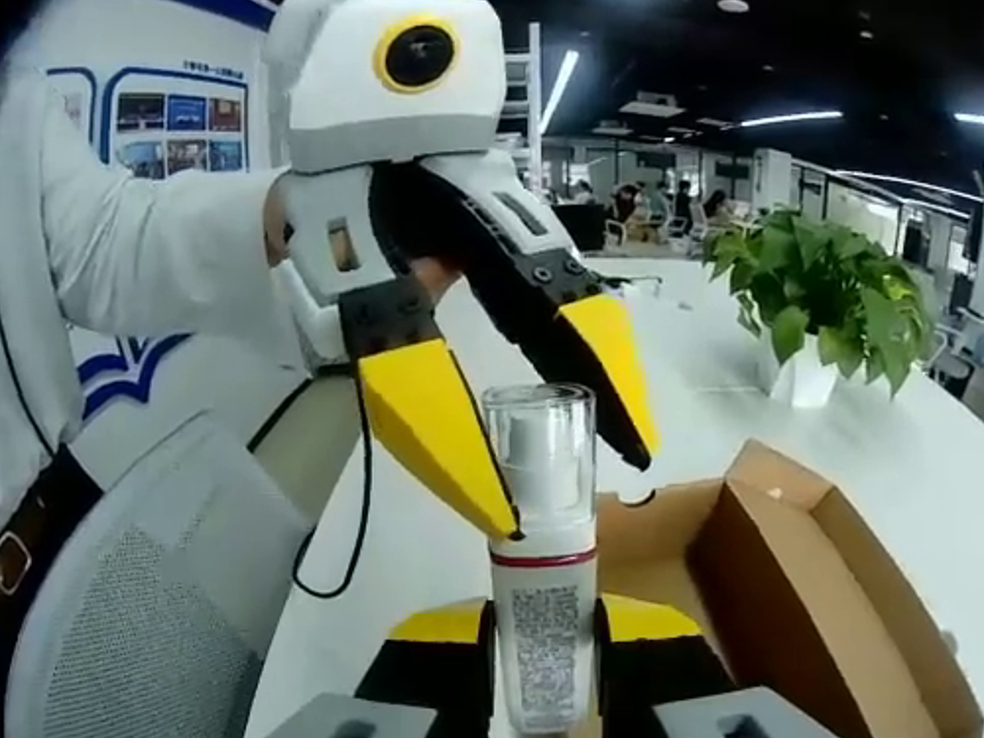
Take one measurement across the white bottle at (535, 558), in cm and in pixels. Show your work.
Actual size ≈ 2.5 cm
Opposite edges: (493, 560), (595, 556)
Apparent size = √((595 - 493)² + (560 - 556)²) = 102 px
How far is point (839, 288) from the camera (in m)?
0.415
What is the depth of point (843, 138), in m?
3.603
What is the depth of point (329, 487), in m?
1.604
